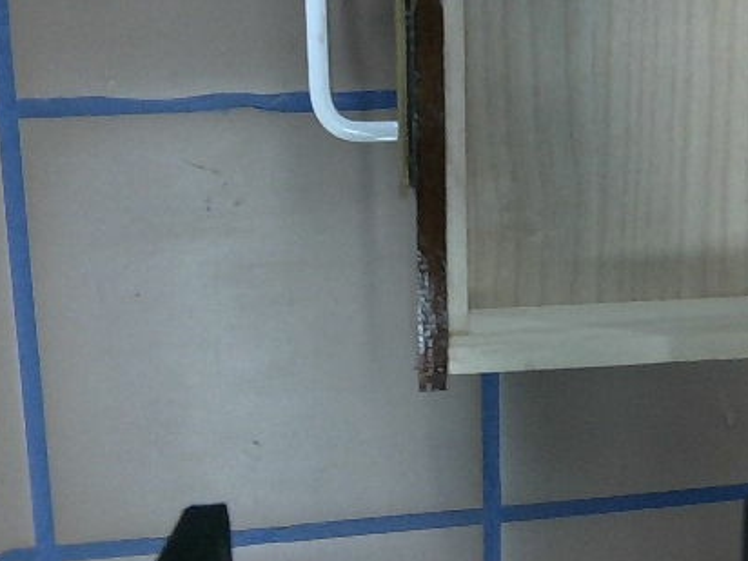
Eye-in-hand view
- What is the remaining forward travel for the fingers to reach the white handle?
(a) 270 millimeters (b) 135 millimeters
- a
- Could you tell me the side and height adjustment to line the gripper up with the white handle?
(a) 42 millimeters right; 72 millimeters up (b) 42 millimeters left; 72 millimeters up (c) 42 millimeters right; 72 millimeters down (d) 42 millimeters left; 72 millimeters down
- b
